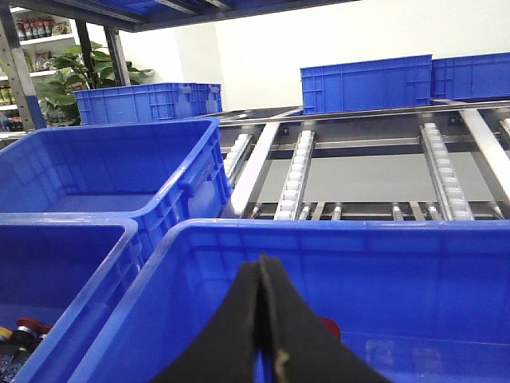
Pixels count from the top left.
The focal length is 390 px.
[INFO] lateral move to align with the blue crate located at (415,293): 170 millimeters to the right
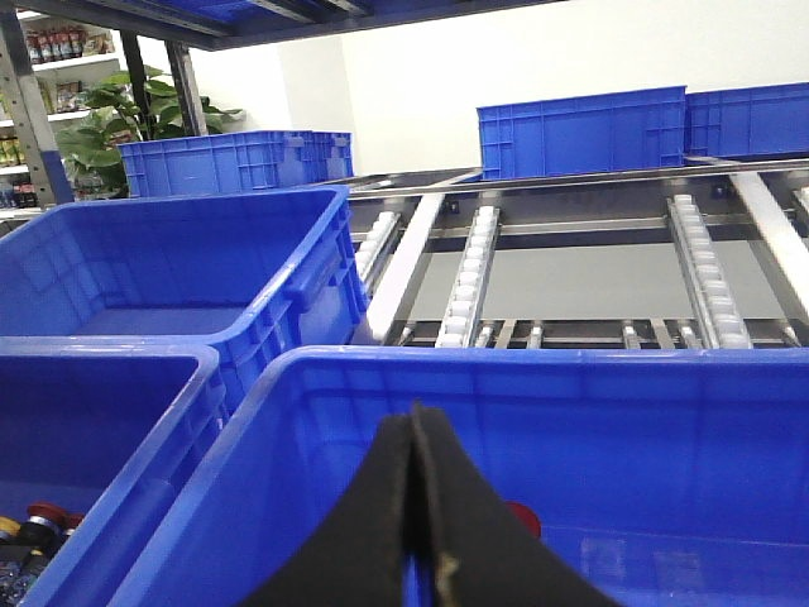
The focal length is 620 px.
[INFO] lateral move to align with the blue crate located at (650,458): 163 millimeters to the right
